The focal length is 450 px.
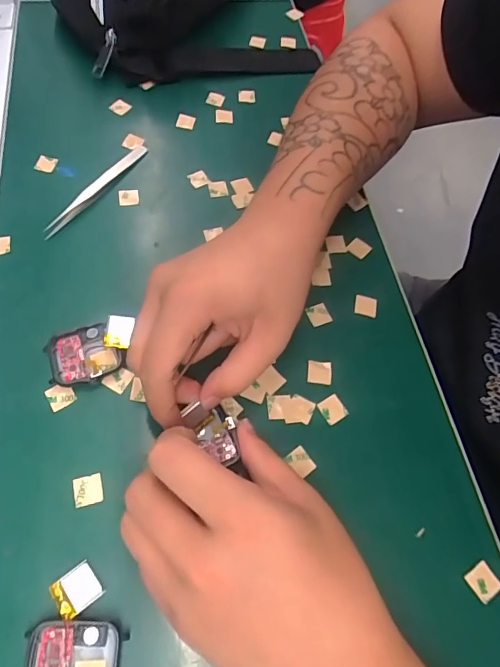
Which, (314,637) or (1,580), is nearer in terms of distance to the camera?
(314,637)

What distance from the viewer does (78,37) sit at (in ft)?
1.301

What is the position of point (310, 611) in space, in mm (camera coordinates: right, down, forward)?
(24, 113, 197)

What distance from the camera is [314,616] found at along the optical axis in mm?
197

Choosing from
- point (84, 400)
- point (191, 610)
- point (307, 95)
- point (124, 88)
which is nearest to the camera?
point (191, 610)

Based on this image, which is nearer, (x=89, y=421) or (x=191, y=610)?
(x=191, y=610)

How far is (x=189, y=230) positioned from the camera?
34.3cm

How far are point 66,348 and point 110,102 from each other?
0.242m

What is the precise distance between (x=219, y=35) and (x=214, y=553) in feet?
1.567

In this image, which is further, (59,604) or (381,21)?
(381,21)

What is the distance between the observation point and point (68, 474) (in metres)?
0.260

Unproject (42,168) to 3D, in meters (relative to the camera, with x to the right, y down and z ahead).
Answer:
(-0.170, -0.136, 0.348)

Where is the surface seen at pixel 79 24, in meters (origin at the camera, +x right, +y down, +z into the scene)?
(-0.159, -0.288, 0.385)

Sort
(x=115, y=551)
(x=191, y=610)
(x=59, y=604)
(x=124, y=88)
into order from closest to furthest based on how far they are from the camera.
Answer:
(x=191, y=610) < (x=59, y=604) < (x=115, y=551) < (x=124, y=88)

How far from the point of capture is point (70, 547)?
245 mm

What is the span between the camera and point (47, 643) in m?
0.222

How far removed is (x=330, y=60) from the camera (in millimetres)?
338

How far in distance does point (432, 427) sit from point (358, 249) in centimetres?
14.0

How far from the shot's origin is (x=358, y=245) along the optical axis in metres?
0.356

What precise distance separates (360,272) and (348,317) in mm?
42

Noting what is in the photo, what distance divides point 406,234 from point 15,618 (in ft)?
5.014

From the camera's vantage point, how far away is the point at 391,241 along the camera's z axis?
154.0 cm

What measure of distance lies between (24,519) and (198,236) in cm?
21.8
